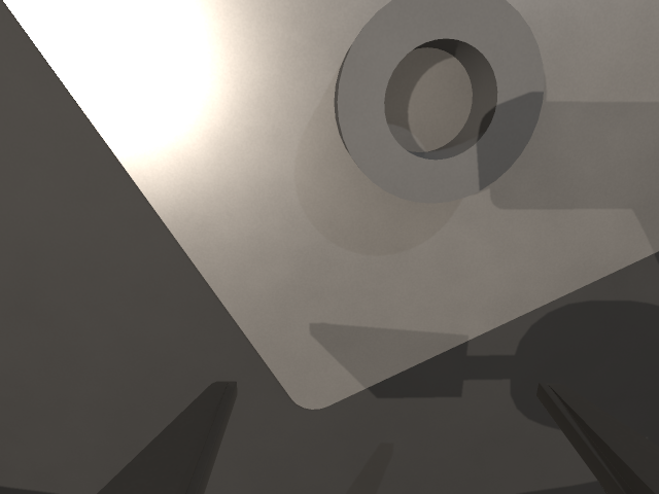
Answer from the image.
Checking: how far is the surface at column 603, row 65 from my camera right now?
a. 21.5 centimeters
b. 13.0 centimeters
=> b
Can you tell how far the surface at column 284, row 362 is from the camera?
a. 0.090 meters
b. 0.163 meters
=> b
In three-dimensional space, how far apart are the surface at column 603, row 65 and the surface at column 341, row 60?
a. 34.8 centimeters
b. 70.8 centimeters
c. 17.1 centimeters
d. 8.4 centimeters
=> d
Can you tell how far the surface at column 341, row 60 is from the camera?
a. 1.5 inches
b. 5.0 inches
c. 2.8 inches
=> b
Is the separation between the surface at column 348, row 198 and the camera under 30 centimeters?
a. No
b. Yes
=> b
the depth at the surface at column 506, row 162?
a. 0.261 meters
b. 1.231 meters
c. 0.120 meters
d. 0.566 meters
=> c
